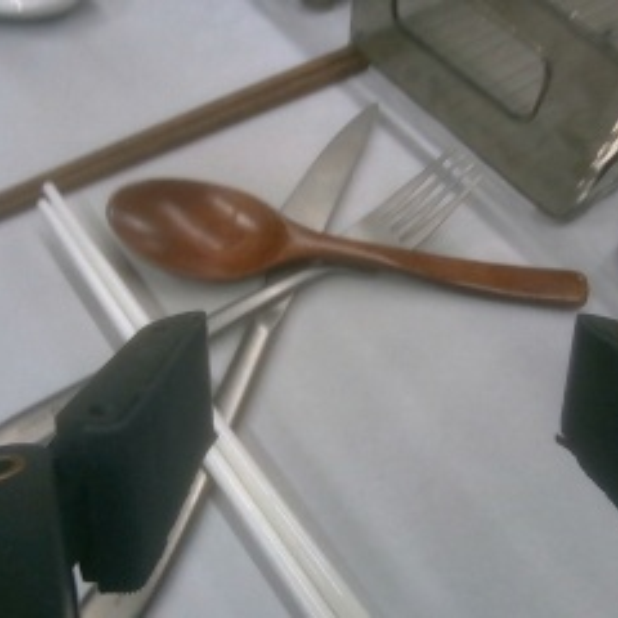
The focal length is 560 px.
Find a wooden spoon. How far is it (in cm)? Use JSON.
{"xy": [199, 227], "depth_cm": 20.8}
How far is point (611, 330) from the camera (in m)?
0.090
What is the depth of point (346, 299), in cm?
21.4
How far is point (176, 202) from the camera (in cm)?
20.9
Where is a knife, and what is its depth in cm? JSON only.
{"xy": [315, 194], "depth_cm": 23.7}
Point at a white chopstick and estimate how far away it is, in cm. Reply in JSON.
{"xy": [320, 590], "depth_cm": 16.5}
